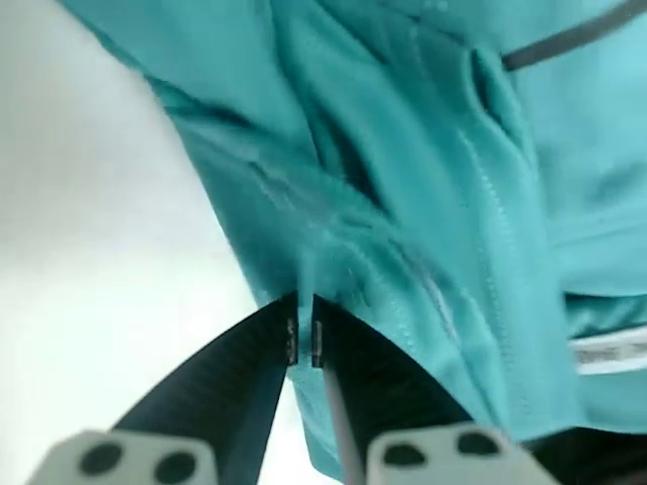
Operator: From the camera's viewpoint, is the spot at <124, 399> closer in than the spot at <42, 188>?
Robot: no
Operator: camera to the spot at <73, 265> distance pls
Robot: 0.136 m
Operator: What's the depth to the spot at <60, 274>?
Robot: 0.137 m
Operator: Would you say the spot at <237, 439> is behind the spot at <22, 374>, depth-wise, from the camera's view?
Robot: no
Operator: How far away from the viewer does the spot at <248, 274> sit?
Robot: 0.134 m
